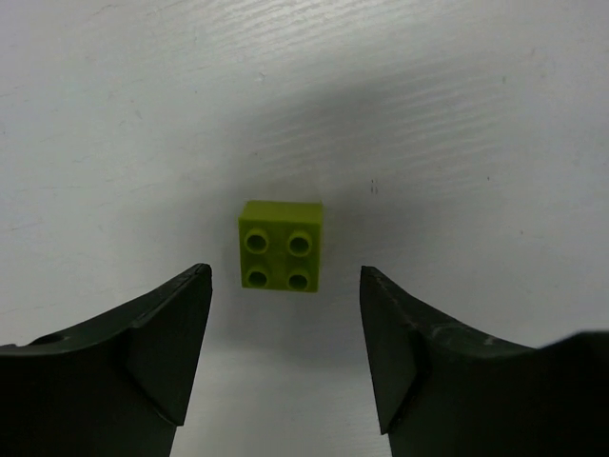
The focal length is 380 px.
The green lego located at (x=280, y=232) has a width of 30 mm.
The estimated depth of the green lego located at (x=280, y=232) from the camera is 140 mm.
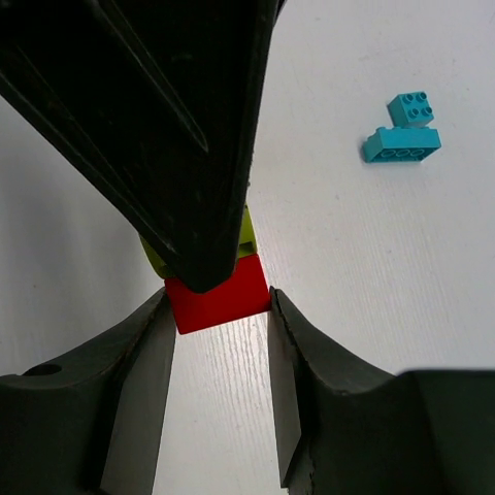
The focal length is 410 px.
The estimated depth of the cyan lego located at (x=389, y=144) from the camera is 367 mm.
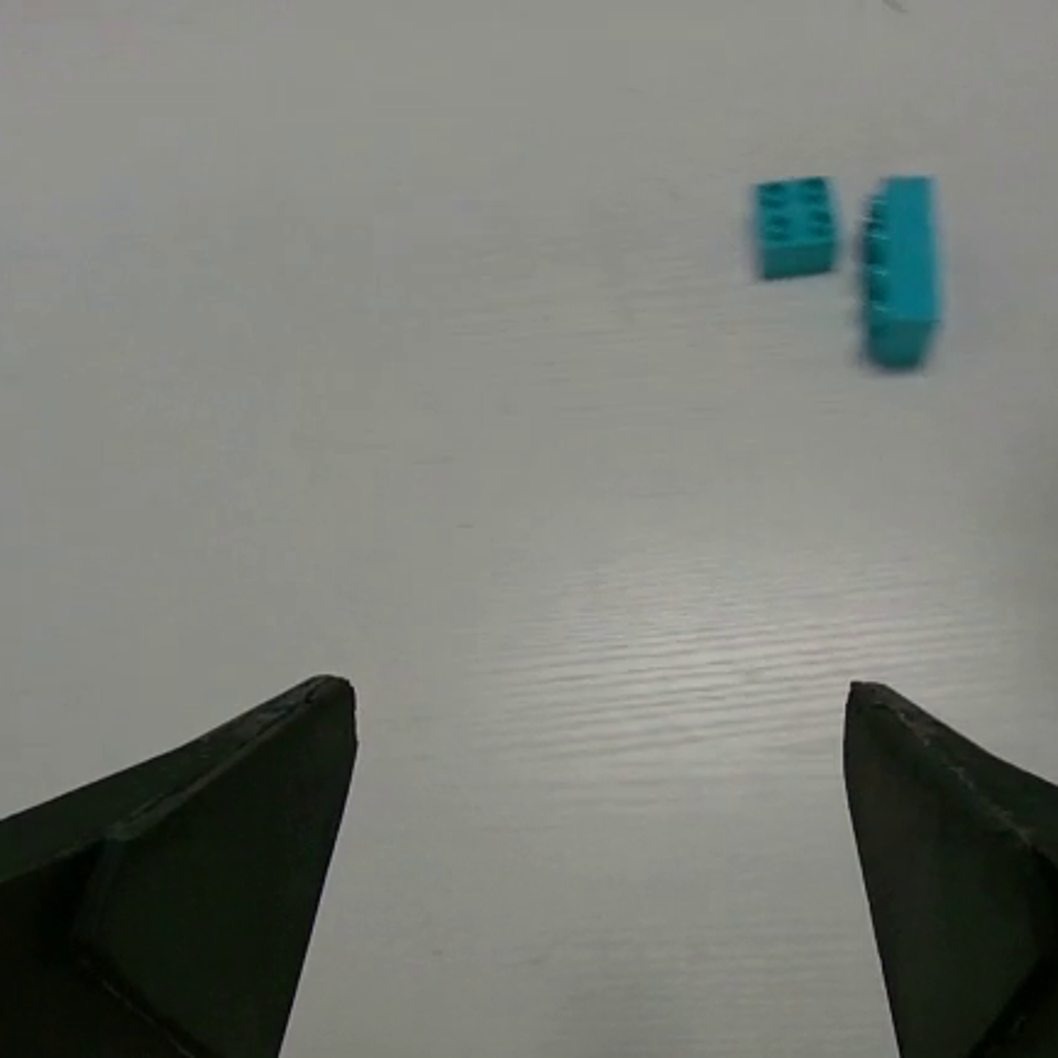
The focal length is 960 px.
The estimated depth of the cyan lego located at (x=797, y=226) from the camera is 378 mm.
